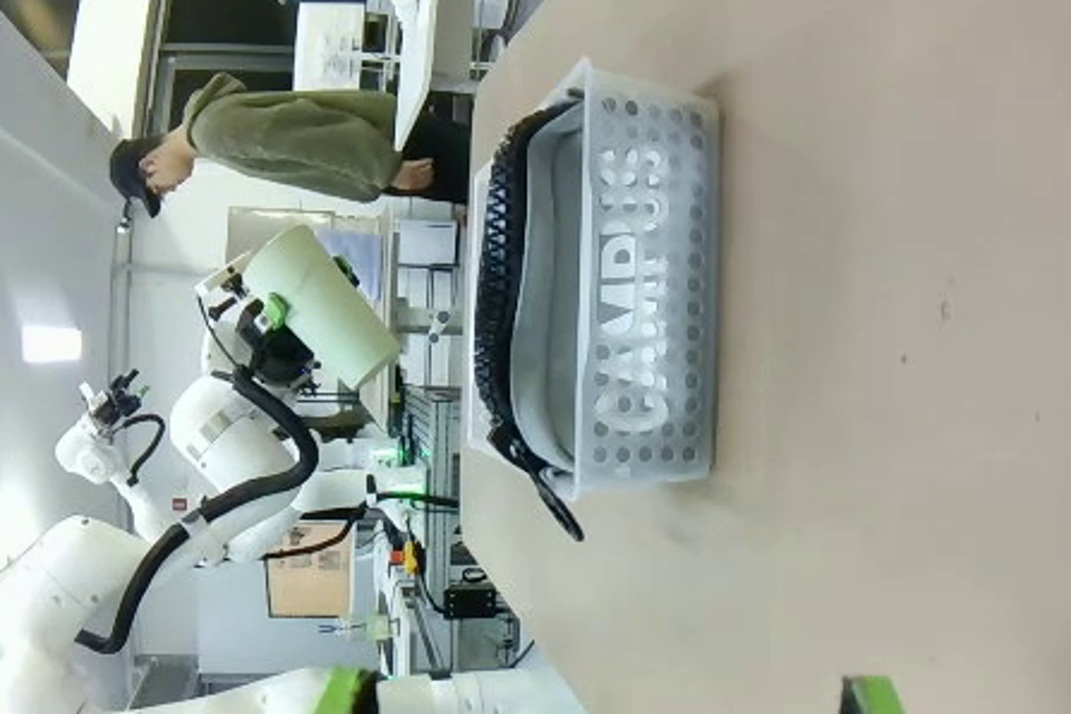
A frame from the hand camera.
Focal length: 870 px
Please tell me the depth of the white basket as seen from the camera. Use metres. 0.43
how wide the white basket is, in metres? 0.10
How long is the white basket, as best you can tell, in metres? 0.20
